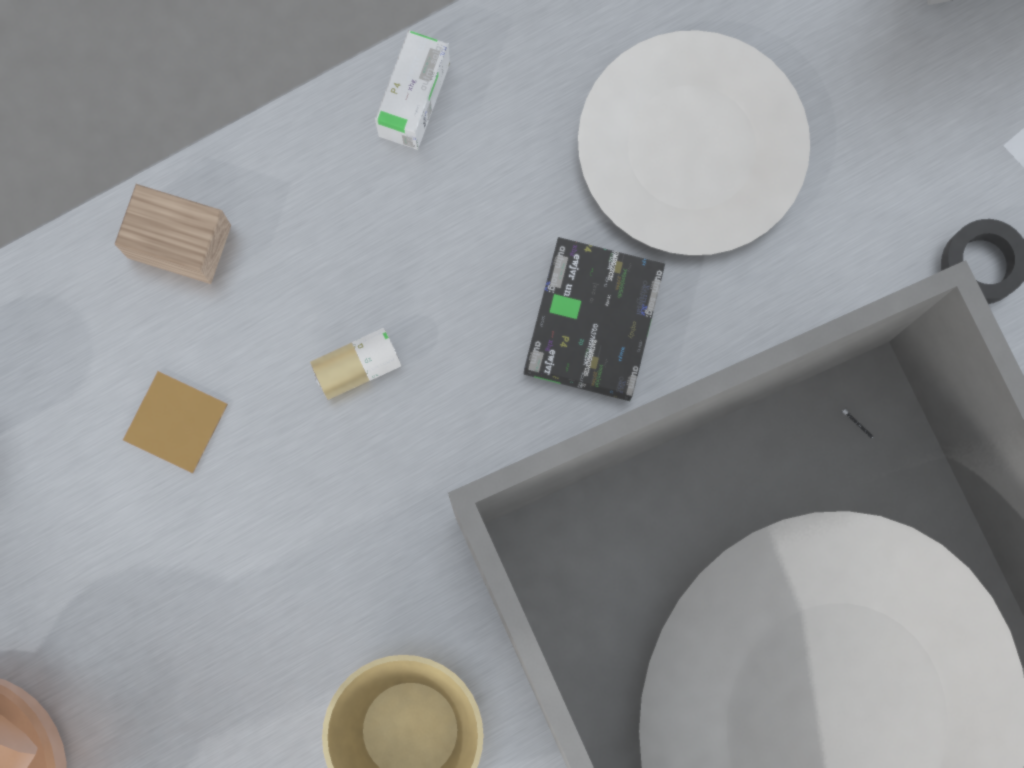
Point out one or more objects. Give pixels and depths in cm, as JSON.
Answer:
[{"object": "cup", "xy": [402, 718], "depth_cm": 107.1}, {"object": "battery", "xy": [355, 363], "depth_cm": 108.2}]

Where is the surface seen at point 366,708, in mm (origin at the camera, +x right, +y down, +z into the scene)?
(-87, 193, 1066)

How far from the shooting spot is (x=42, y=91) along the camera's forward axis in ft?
6.92

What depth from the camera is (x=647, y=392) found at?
3.630ft

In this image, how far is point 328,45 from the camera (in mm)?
2119

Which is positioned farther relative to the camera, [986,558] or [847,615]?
[986,558]

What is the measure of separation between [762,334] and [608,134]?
0.16m

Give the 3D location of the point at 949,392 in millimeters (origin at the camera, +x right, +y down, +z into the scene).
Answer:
(253, 5, 1035)

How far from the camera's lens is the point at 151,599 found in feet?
3.56

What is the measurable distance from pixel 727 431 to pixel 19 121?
1275 millimetres

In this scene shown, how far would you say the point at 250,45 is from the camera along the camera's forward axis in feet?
6.95

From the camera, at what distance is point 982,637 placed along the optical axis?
94.6 cm

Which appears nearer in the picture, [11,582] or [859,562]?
[859,562]

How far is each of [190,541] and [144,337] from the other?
13.0cm

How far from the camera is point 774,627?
3.386ft

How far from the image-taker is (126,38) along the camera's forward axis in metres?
2.12

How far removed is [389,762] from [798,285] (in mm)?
385
